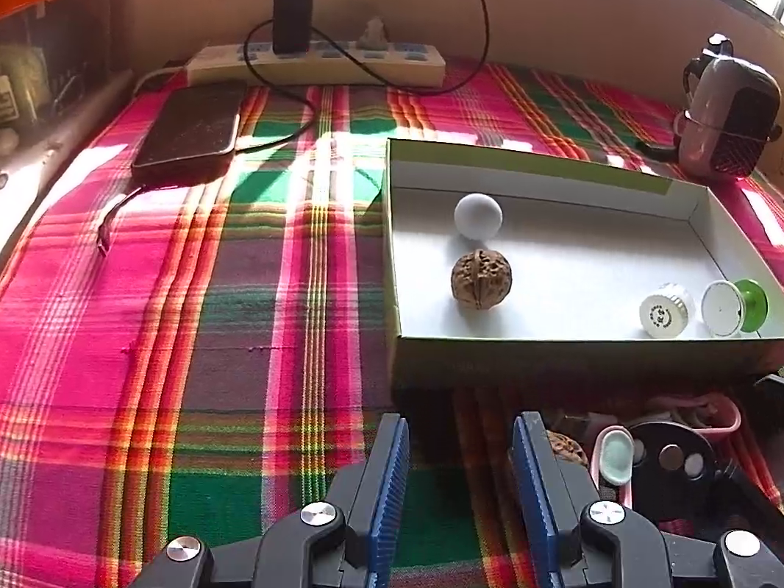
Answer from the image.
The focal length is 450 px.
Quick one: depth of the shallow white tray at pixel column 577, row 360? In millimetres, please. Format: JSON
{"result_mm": 180}
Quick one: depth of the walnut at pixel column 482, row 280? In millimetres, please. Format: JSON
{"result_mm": 202}
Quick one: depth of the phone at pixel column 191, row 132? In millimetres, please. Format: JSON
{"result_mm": 266}
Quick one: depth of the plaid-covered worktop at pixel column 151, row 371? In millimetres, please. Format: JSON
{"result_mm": 162}
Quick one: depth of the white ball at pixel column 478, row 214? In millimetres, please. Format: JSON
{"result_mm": 240}
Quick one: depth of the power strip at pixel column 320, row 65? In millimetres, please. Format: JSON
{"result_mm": 367}
